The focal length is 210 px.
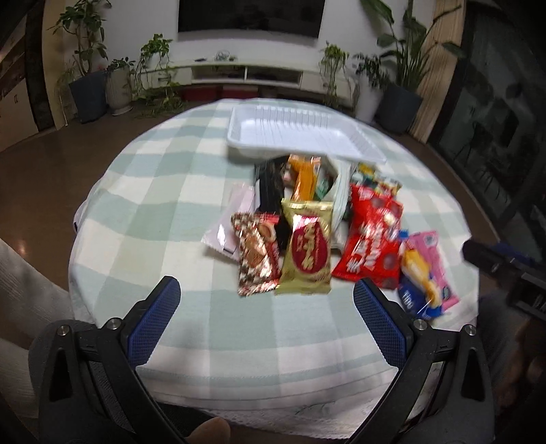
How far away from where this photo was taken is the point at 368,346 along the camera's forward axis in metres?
0.147

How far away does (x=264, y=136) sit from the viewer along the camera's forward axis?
14.82 inches

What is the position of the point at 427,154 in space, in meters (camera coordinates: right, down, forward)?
(1.732, -0.689, 1.699)

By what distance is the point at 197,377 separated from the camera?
0.119 meters

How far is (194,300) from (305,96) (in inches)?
86.51

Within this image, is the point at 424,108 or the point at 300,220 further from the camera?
the point at 424,108

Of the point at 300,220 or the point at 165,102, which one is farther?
the point at 165,102

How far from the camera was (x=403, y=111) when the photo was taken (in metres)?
1.594

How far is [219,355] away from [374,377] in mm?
134

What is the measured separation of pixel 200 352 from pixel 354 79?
2.166 m

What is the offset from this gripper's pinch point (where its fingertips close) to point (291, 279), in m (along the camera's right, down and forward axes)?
(0.022, 0.018, 0.046)

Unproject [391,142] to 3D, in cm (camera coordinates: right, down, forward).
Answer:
(33.8, -20.7, 47.1)

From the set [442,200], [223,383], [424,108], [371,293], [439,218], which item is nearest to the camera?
[371,293]

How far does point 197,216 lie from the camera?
0.748 feet

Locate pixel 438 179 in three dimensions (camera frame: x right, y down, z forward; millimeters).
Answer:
(1530, -348, 1382)

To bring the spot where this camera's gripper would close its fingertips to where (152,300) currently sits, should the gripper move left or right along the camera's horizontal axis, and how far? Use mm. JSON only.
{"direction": "left", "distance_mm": 49}

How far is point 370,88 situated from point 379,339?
2.159m

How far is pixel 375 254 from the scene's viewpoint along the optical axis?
0.611ft

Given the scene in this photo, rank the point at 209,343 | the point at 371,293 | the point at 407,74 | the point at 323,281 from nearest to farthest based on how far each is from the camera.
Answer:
1. the point at 371,293
2. the point at 209,343
3. the point at 323,281
4. the point at 407,74

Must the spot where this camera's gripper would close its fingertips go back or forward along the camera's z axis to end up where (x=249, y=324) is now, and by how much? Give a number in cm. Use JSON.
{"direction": "forward", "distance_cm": 2.8}

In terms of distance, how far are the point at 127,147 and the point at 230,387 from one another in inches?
15.52

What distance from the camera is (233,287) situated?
18.0 cm

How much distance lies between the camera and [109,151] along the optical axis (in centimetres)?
113.7

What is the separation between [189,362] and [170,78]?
203.7cm

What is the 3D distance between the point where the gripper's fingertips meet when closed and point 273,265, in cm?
5.3

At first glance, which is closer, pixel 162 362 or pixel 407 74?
pixel 162 362

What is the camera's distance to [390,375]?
0.125 meters
